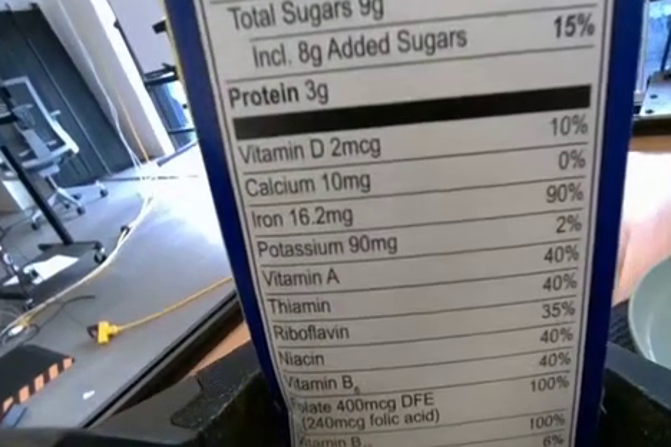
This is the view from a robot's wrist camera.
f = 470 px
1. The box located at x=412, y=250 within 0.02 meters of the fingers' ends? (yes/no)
no
